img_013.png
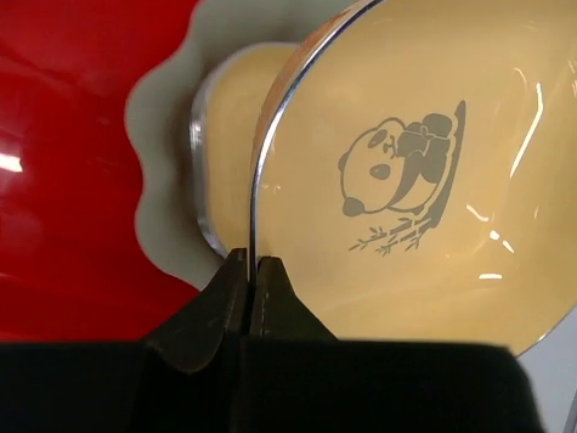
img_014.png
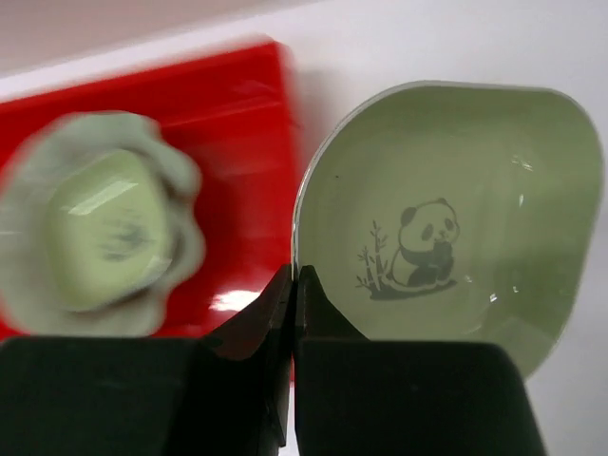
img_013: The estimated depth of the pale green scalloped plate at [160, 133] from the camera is 10.4 in.
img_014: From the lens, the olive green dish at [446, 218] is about 7.9 in away.
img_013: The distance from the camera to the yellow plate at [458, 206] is 7.1 in.
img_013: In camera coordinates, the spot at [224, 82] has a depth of 10.7 in.
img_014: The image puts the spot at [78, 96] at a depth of 14.2 in.
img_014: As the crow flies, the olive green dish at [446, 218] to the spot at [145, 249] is 11.8 in.
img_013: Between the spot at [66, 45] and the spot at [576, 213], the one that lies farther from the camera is the spot at [66, 45].
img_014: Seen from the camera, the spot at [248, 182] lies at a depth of 15.7 in.
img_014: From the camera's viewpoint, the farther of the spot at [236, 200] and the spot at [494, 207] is the spot at [236, 200].
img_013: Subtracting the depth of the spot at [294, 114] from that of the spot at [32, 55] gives 5.5 in.
